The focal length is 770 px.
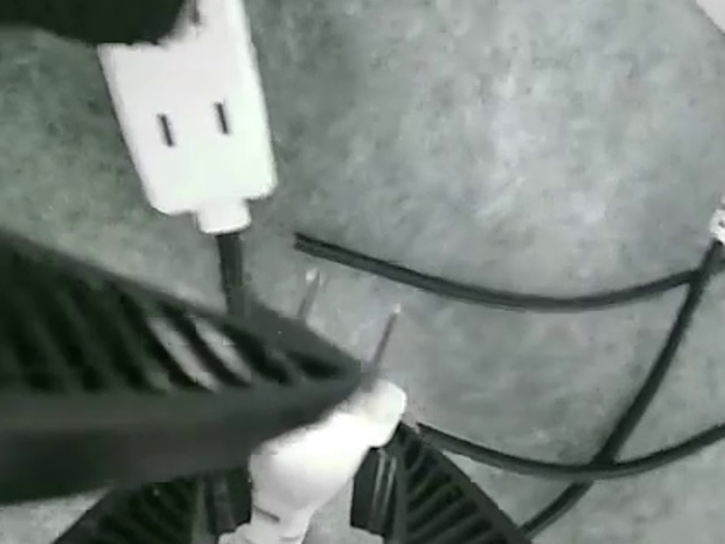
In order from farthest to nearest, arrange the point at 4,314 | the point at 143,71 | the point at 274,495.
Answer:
the point at 143,71, the point at 274,495, the point at 4,314

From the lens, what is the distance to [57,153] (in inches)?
7.14

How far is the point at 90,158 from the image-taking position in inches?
7.19

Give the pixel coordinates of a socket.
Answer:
(186, 103)

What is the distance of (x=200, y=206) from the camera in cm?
17.3

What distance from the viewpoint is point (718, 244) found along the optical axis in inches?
7.72

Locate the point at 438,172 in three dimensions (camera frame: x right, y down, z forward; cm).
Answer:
(1.9, -2.5, 19.3)

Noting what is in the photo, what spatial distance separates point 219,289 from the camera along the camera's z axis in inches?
7.67

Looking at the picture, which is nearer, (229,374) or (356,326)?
(229,374)

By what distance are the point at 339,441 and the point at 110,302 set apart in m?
0.054

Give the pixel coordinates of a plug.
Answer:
(320, 433)

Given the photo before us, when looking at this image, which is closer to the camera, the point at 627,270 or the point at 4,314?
the point at 4,314

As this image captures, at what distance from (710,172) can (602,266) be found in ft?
0.116

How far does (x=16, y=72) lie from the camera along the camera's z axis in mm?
176

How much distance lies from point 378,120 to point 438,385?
0.072 m

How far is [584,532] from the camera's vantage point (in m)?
0.228

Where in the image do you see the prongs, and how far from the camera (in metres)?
(387,333), 0.203 metres

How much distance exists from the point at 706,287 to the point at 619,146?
0.140 feet

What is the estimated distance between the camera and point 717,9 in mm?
182

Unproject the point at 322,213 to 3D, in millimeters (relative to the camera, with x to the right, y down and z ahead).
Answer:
(-10, -14, 193)
